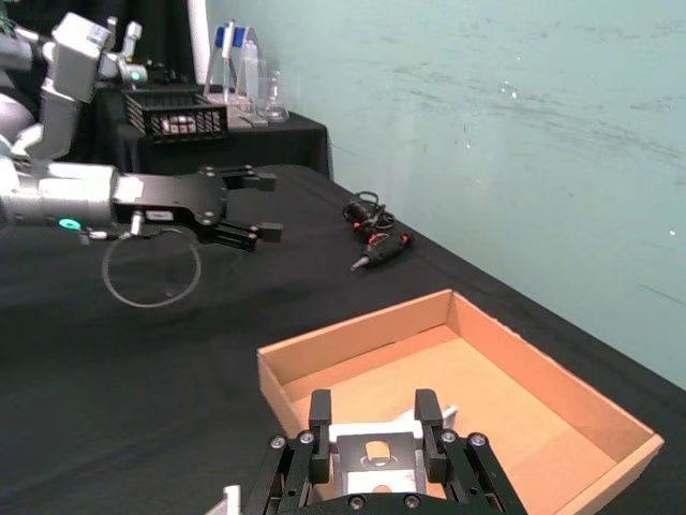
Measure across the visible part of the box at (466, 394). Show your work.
Actual size ≈ 25.7 cm
Opposite edges: (292, 338), (654, 455)
Size in pixels = sqrt((654 - 292)^2 + (455 - 338)^2) = 380 px
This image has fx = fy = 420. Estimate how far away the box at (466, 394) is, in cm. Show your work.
Depth = focal length * actual size / size in pixels = 420 * 25.7 / 380 = 28.4 cm
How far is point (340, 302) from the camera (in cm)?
46.2
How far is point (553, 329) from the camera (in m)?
0.438
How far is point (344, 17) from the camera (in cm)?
116.9
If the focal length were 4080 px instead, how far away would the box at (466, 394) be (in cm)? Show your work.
Depth = focal length * actual size / size in pixels = 4080 * 25.7 / 380 = 275.9 cm
